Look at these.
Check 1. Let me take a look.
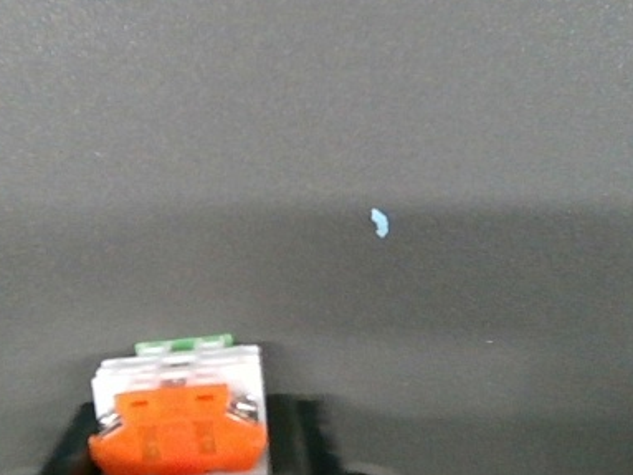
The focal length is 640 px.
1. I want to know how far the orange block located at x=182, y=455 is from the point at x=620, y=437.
11.5 cm
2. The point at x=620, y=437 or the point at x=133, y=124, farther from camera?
the point at x=620, y=437
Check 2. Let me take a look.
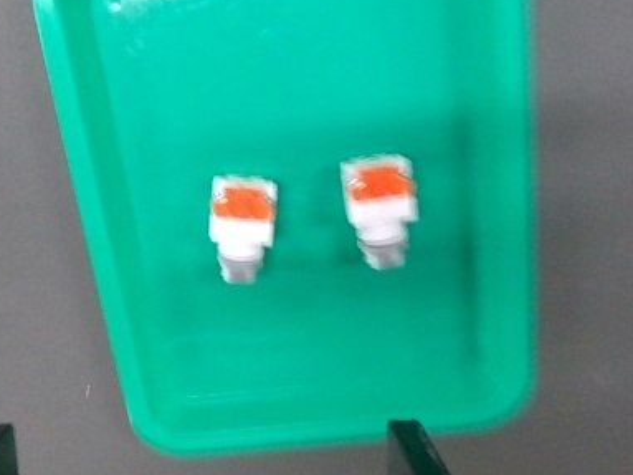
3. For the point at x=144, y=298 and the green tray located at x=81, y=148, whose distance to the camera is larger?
the point at x=144, y=298
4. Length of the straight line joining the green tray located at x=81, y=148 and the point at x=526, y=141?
25.5 cm
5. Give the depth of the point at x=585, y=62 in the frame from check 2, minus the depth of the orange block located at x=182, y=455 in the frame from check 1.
25.9 cm
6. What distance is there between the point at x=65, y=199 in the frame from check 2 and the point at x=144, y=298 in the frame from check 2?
8.3 cm
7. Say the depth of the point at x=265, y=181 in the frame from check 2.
39.7 cm
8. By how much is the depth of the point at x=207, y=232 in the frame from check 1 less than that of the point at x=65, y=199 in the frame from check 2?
24.7 cm
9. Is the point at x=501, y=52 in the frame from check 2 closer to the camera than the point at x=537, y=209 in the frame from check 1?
no
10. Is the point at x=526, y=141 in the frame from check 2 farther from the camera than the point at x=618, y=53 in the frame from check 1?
yes
